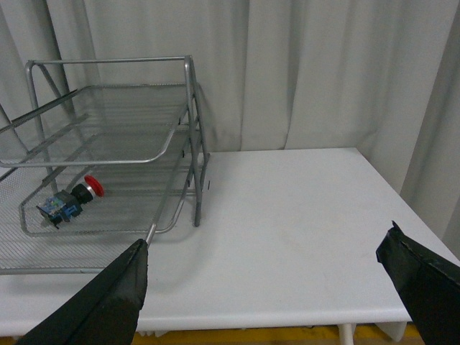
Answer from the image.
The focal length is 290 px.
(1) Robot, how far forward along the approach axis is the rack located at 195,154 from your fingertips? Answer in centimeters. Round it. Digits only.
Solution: 38
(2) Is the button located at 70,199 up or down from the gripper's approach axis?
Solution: down
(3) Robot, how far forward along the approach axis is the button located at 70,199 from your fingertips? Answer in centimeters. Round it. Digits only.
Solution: 24
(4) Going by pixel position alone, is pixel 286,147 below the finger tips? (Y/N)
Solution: N
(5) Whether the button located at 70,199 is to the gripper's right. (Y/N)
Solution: N
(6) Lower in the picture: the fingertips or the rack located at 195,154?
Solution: the fingertips
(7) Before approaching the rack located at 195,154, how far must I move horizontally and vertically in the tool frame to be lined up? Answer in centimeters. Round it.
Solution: left: 7; down: 15
